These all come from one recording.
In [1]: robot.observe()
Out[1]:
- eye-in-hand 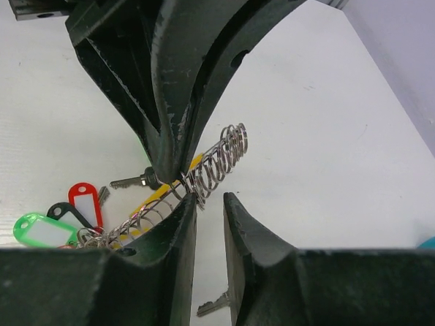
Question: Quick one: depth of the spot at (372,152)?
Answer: Depth: 442 millimetres.

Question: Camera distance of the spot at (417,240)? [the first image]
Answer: 373 millimetres from the camera.

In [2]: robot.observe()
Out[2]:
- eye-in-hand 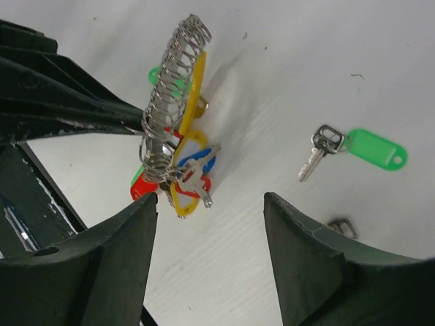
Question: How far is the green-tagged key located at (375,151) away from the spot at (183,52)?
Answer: Best guess: 167 millimetres.

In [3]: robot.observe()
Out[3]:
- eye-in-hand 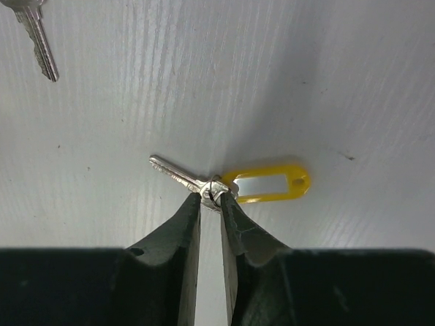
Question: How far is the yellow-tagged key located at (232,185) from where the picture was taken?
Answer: About 156 millimetres.

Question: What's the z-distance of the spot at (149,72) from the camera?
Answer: 132 millimetres.

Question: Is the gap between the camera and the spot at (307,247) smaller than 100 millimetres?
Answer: No

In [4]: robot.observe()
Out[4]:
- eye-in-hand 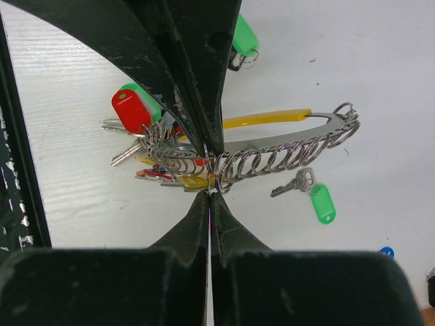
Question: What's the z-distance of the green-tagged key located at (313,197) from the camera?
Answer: 307 millimetres, roughly.

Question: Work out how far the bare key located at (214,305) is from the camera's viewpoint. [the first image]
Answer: Roughly 228 millimetres.

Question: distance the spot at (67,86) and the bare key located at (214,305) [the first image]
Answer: I'd say 250 millimetres.

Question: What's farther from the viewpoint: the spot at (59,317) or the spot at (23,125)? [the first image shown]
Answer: The farther one is the spot at (23,125).

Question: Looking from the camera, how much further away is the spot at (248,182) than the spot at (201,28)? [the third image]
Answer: by 36 millimetres

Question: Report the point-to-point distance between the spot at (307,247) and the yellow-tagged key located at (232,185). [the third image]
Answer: The distance is about 63 millimetres.

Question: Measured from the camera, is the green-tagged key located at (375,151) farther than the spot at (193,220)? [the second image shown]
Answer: No

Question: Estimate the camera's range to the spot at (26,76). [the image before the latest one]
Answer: Depth: 143 millimetres.

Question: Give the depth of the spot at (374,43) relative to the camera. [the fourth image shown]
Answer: Roughly 302 millimetres.

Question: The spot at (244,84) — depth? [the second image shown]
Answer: Maybe 265 millimetres.

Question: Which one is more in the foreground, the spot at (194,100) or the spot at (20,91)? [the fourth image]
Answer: Pretty sure it's the spot at (194,100).

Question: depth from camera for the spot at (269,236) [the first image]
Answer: 88 millimetres or so.

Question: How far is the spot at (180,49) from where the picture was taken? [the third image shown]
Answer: Depth: 124 millimetres.

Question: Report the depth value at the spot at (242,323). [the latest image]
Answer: It's 30 millimetres away.

